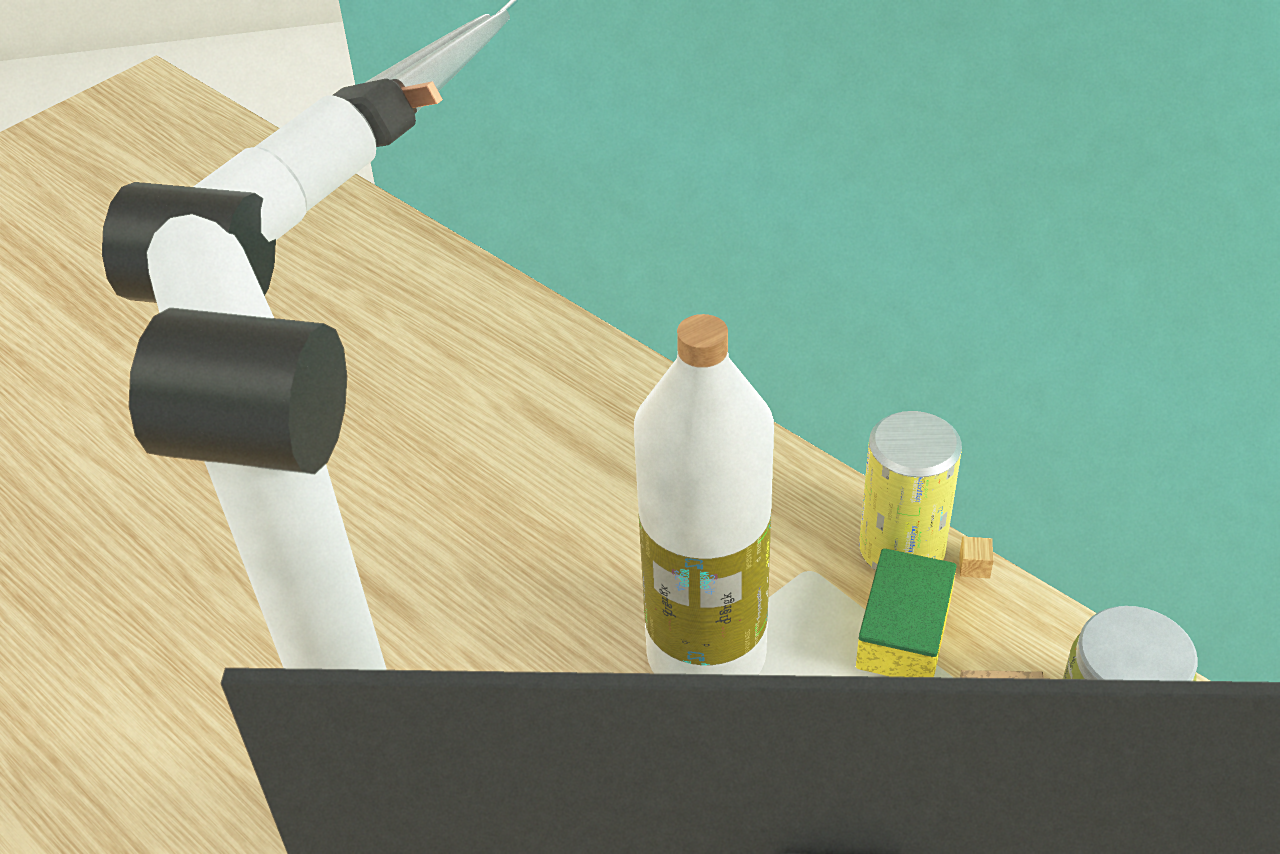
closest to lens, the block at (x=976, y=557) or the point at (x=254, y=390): the point at (x=254, y=390)
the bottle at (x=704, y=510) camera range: 950 mm
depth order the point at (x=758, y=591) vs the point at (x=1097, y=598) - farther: the point at (x=1097, y=598)
